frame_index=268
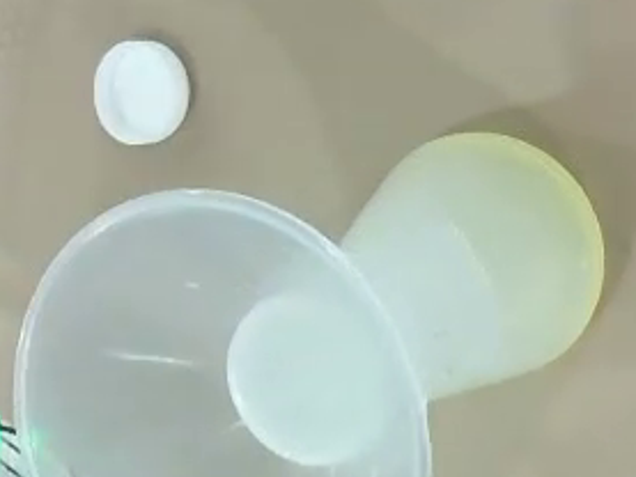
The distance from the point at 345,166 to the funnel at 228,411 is 7 in.
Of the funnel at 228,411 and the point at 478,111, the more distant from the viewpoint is the point at 478,111.
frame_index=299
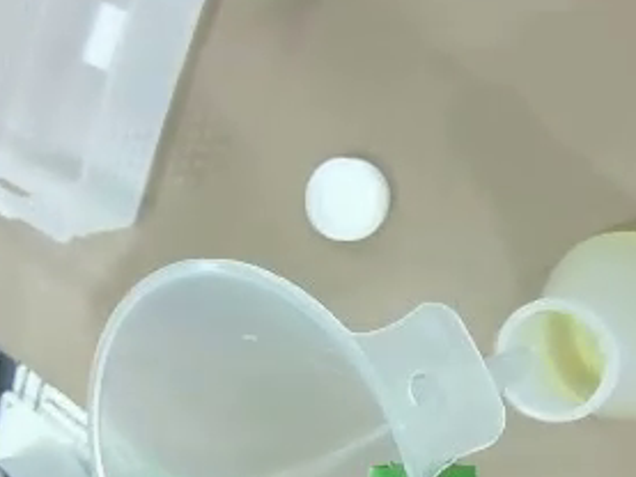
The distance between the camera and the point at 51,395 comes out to 36 in.
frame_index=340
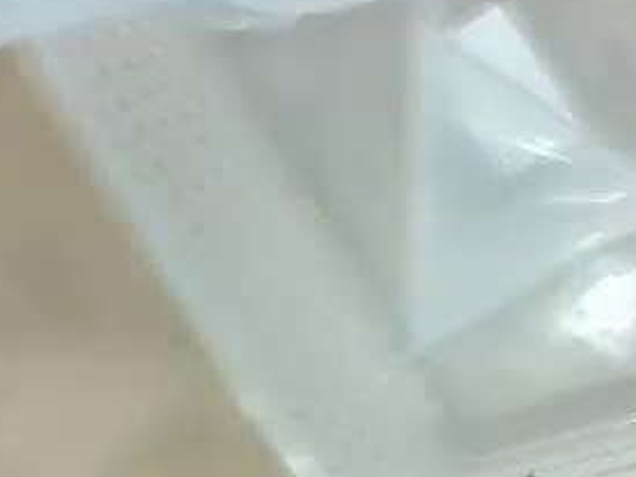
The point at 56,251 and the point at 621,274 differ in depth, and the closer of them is the point at 621,274.
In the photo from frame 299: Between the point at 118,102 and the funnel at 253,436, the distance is 17 in.
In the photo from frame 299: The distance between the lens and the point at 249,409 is 7 in.
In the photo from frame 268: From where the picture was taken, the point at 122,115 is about 17 in away.
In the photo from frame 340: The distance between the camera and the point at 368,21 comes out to 11 in.
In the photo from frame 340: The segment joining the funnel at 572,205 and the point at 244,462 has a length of 8 in.
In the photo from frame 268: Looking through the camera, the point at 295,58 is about 15 in away.
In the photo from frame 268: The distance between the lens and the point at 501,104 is 13 in.
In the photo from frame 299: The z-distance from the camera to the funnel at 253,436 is 8 in.
